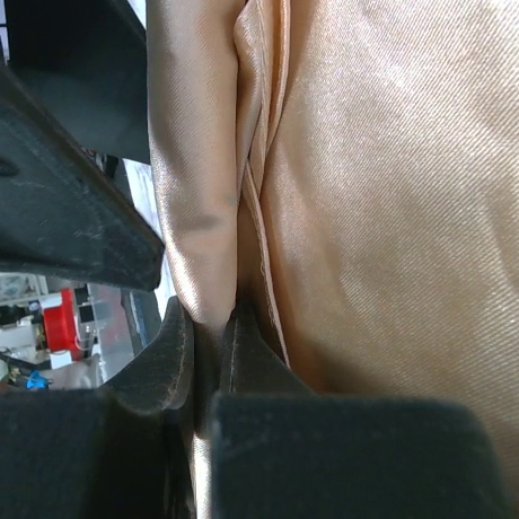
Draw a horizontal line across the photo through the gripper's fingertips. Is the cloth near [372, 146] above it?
yes
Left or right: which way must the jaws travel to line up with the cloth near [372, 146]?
right
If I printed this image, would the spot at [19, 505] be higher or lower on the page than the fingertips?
lower
